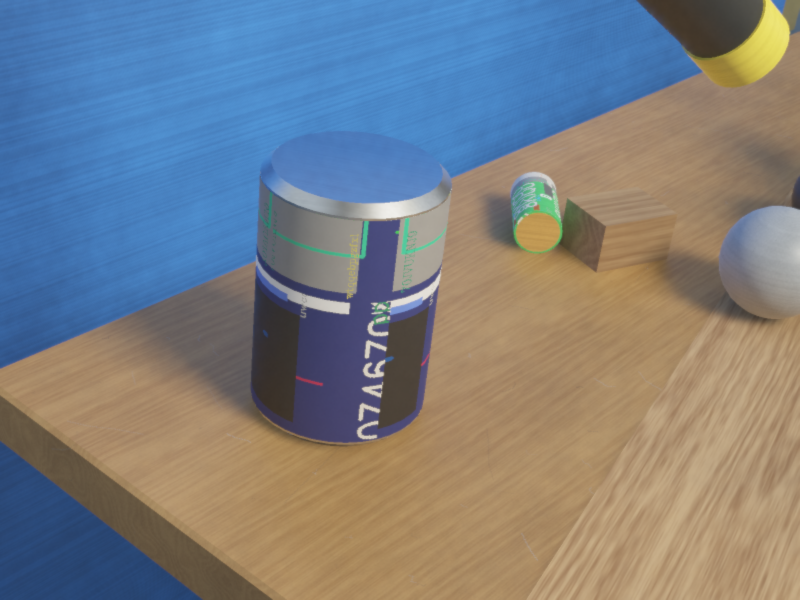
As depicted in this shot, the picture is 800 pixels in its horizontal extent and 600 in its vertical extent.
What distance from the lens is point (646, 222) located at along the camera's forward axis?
2.096 ft

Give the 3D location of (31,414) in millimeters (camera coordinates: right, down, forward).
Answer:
(-150, 47, 489)

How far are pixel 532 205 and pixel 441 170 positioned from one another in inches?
7.39

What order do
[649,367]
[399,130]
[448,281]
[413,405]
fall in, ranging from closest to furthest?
[413,405], [649,367], [448,281], [399,130]

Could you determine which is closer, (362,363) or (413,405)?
(362,363)

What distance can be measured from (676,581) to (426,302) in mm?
140

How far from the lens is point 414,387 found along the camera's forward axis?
48.9 centimetres

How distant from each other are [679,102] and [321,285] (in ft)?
1.675

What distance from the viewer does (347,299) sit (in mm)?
449

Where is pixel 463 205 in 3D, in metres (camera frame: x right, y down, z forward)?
(0.037, -0.055, 0.694)

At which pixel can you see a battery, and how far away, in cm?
[535, 213], 63.9 cm

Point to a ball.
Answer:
[764, 262]

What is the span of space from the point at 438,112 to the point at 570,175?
18.4cm

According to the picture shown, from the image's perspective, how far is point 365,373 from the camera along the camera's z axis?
18.41 inches

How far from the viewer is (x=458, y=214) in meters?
0.684

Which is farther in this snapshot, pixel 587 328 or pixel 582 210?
pixel 582 210

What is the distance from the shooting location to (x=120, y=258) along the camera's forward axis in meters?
0.709

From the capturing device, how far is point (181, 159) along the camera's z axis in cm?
71.4

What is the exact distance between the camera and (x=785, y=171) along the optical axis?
78.6 centimetres
